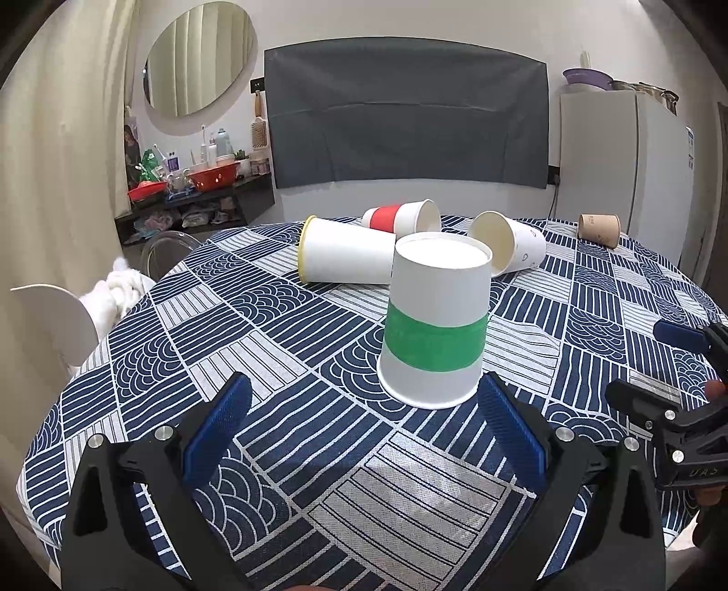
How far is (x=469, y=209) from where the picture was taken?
1069mm

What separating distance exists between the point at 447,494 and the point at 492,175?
46.24 inches

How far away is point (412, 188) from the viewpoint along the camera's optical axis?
3.395ft

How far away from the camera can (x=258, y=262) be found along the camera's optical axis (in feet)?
1.209

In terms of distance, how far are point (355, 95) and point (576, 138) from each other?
932mm

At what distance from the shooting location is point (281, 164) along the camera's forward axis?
0.993 meters

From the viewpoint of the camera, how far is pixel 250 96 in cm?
83.9

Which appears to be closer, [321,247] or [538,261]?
[321,247]

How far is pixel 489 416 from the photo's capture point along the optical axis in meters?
0.097

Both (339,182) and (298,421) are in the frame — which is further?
(339,182)

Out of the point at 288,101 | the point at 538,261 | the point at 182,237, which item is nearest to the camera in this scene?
the point at 538,261

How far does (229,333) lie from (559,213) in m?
1.351

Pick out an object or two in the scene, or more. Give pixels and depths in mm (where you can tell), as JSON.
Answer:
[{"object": "green band", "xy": [435, 347]}, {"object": "white chair", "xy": [55, 318]}, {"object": "round table", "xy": [137, 364], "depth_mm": 190}, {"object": "yellow-rimmed cup", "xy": [346, 257], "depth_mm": 268}, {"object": "red-banded cup", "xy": [403, 217], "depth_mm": 326}]

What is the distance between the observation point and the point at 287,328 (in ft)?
0.776

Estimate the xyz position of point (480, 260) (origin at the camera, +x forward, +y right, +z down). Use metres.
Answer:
(0.131, 0.059, -0.018)

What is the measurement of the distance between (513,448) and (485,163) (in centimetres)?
115.9

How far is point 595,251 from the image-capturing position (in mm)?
389

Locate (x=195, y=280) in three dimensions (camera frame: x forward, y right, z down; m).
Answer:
(0.332, -0.228, -0.021)
